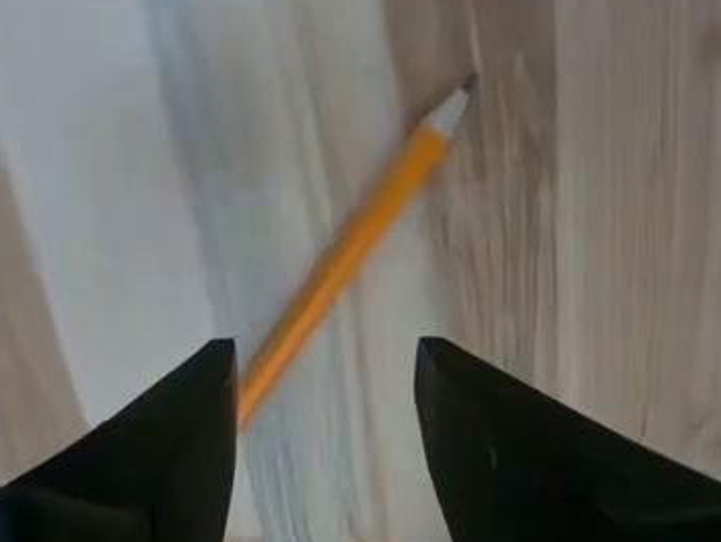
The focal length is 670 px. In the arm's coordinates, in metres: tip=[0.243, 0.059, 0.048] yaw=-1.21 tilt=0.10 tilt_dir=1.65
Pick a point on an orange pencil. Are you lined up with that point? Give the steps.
Orange pencil: at (388, 196)
Spot straight below the gripper: (337, 259)
Offset right in the picture ~ 0.011 m
Offset up in the picture ~ 0.016 m
Picture right, in the arm's axes = (cos(yaw), sin(yaw)) = (cos(-1.21), sin(-1.21)) = (0.353, -0.936)
Picture up, in the arm's axes = (-sin(yaw), cos(yaw)) = (0.936, 0.353)
Move = offset right * picture right + offset up * picture up = 0.011 * (0.353, -0.936) + 0.016 * (0.936, 0.353) = (0.019, -0.005) m
Goal = tip + move = (0.243, 0.059) + (0.019, -0.005) = (0.262, 0.054) m
Length of the move = sqrt(0.019**2 + (-0.005)**2) = 0.01965 m
Lined up (within 0.02 m)? 0.01965 < 0.02, so yes
